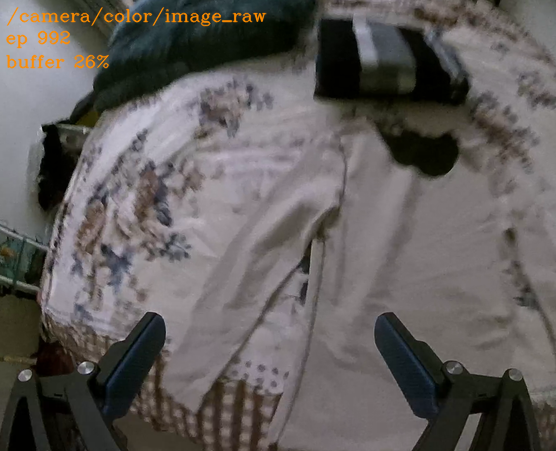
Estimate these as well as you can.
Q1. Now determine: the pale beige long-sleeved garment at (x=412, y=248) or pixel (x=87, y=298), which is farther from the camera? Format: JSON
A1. {"result": "pixel (x=87, y=298)"}

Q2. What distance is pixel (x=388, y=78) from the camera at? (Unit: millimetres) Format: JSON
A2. {"result_mm": 376}

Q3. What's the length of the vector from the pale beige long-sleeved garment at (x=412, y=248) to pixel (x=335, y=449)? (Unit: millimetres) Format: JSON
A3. {"result_mm": 316}

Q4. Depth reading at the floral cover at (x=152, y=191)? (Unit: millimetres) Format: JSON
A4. {"result_mm": 532}

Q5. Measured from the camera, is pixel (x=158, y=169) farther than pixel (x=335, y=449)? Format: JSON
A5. {"result": true}

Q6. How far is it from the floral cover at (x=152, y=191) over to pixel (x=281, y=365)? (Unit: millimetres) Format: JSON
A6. {"result_mm": 457}

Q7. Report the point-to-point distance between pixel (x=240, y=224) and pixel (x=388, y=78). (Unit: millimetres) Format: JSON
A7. {"result_mm": 384}

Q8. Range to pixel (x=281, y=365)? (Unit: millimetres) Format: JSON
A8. {"result_mm": 325}

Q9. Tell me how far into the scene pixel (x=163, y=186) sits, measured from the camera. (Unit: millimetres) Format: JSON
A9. {"result_mm": 527}

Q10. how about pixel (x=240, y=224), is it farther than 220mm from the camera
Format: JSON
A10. {"result": true}

